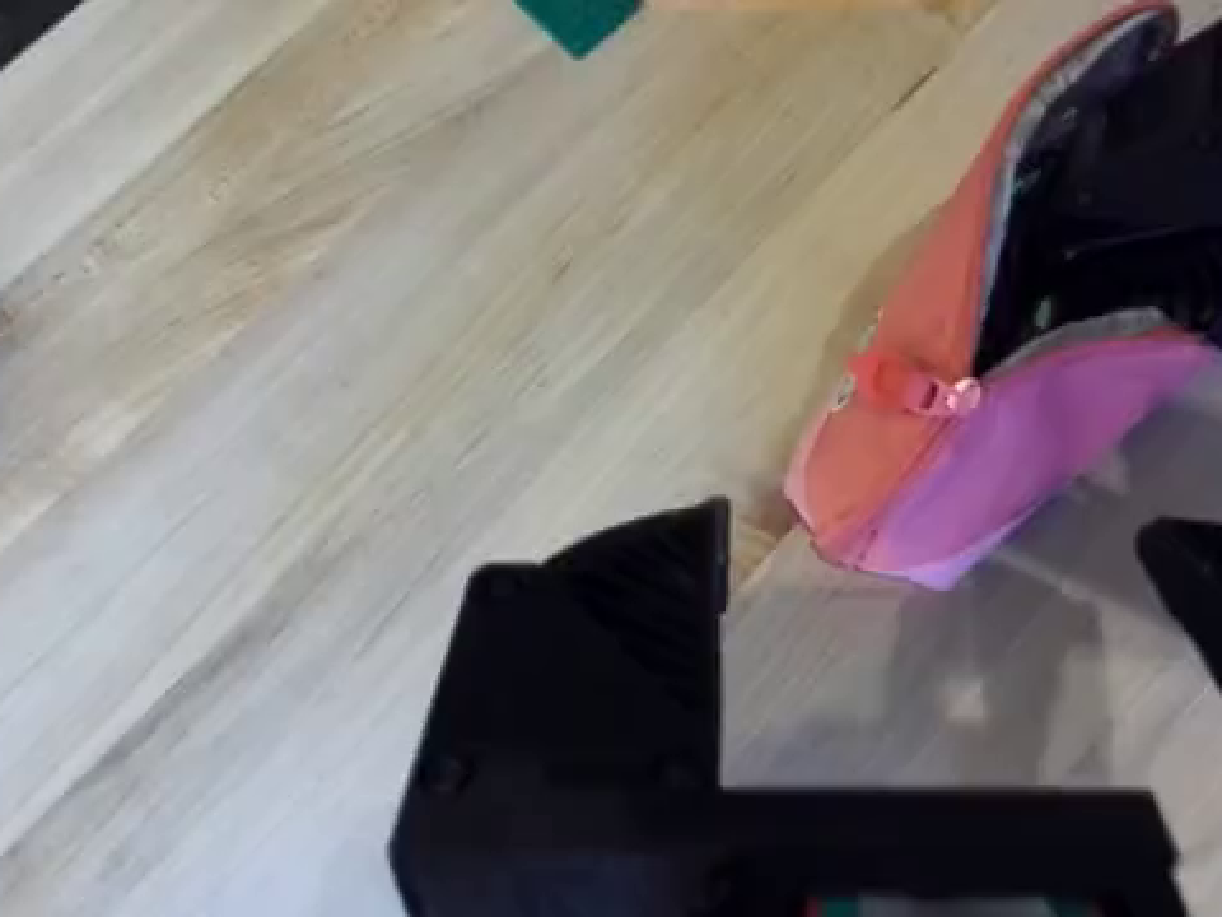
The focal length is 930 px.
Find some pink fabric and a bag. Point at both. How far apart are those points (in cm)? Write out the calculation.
Pink fabric: at (1060, 408), depth ≈ 29.9 cm
Bag: at (981, 411), depth ≈ 28.4 cm
Offset across the image ≈ 3.0 cm
Depth offset = 29.9 - 28.4 = 1.5 cm
Straight-line distance = sqrt(offset across the image^2 + depth offset^2) = sqrt(3.0^2 + 1.5^2) = 3.4 cm
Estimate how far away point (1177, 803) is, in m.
0.342
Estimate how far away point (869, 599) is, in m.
0.361
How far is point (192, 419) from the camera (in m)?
0.384
